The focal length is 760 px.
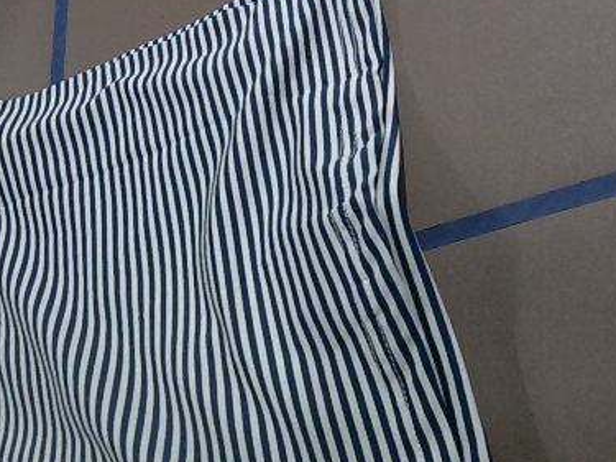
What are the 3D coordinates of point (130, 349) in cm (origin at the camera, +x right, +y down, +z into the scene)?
(-8.1, 5.5, 35.2)

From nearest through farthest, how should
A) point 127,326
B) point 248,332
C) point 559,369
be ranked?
1. point 559,369
2. point 248,332
3. point 127,326

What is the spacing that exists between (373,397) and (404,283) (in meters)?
0.045

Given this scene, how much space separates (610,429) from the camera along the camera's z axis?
0.249 metres

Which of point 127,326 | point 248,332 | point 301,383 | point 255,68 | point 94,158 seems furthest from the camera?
point 94,158

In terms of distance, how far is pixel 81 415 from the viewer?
0.345m

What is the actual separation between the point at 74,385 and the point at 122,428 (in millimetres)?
40

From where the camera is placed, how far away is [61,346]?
36.8 cm

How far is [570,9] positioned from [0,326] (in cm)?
31.2

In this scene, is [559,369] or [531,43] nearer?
[559,369]

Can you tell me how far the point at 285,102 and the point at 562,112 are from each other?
133 millimetres

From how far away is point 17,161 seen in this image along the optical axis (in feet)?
1.430

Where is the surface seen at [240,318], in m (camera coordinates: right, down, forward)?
(-0.029, 0.037, 0.326)

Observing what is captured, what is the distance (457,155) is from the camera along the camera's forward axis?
0.322 meters

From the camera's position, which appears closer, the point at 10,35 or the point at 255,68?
the point at 255,68

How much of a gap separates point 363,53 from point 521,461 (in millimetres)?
201

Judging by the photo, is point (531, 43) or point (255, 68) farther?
point (255, 68)

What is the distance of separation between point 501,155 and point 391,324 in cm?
8.6

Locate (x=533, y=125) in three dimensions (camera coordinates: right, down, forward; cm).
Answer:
(9.3, -4.3, 31.1)

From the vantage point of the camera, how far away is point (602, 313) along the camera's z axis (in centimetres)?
26.7

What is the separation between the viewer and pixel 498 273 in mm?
291

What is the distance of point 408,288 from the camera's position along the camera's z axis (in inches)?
11.44

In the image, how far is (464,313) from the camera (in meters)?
0.290
